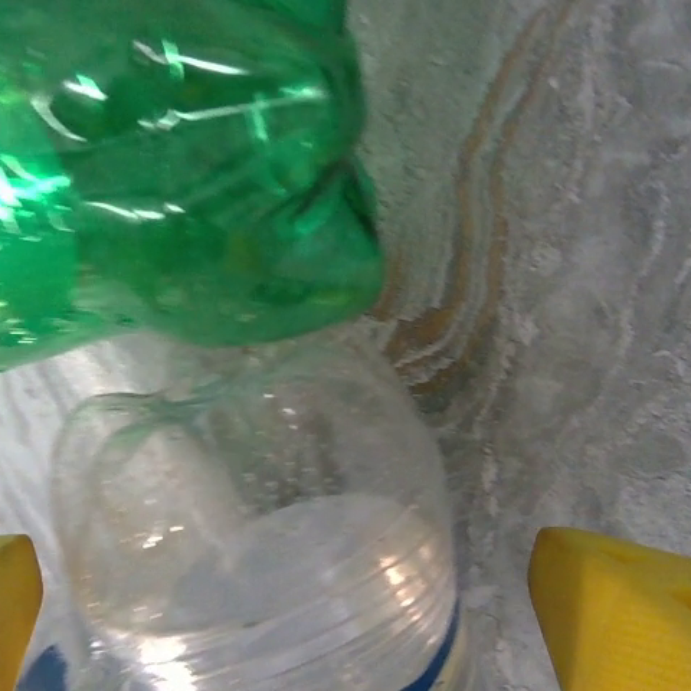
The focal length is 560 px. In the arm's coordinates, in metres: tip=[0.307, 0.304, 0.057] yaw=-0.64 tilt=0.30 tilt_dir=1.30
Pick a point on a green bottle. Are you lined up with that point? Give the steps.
Green bottle: at (52, 176)
Where the gripper would land: (303, 468)
Error right in the image ≈ -0.023 m
Error up in the image ≈ 0.060 m
Image right, in the arm's axes = (cos(yaw), sin(yaw)) = (cos(-0.64), sin(-0.64)) = (0.802, -0.597)
Image up, in the arm's axes = (-sin(yaw), cos(yaw)) = (0.597, 0.802)
Move = error right × image right + error up × image up = -0.023 × (0.802, -0.597) + 0.060 × (0.597, 0.802) = (0.017, 0.062) m
Goal = tip + move = (0.307, 0.304) + (0.017, 0.062) = (0.324, 0.366) m
Distance to move = √(0.017² + 0.062²) = 0.064 m
Lined up (within 0.02 m)? 0.064 ≥ 0.02, so no
